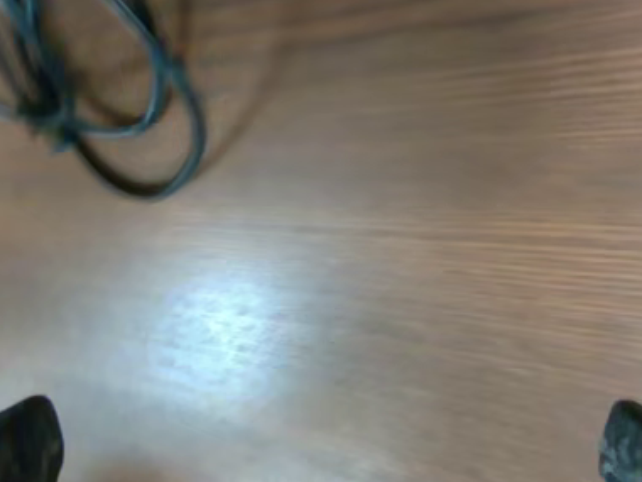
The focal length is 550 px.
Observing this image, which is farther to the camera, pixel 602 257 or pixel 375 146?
pixel 375 146

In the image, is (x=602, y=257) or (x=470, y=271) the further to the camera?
(x=470, y=271)

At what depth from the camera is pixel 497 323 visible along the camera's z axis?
0.186 metres

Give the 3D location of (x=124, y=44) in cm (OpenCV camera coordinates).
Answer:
(-9.1, -9.1, 25.5)

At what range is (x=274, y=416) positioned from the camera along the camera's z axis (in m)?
0.264

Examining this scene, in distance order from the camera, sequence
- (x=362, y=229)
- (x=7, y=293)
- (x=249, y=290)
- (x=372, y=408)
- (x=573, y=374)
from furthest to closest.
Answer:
(x=7, y=293)
(x=249, y=290)
(x=372, y=408)
(x=362, y=229)
(x=573, y=374)

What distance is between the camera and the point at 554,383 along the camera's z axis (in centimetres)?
18.0

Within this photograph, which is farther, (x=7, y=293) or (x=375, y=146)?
(x=7, y=293)

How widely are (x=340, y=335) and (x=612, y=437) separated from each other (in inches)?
5.57

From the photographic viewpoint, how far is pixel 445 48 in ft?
0.562

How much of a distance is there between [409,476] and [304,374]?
0.061m

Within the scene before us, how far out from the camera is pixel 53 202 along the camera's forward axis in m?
0.325

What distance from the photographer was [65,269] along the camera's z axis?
0.338m

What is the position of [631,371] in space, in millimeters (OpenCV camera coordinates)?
(95, 40, 165)

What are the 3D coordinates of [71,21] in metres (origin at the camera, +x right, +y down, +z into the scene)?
(-0.123, -0.109, 0.271)

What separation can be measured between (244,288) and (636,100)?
171mm

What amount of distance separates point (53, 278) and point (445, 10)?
29.1cm

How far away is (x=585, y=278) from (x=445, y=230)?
4.7 centimetres

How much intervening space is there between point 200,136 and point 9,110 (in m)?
0.159

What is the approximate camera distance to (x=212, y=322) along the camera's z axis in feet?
0.888

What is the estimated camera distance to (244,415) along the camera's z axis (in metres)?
0.277

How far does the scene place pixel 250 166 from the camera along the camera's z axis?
0.755 feet

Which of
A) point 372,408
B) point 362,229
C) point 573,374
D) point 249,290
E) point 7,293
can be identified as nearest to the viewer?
point 573,374
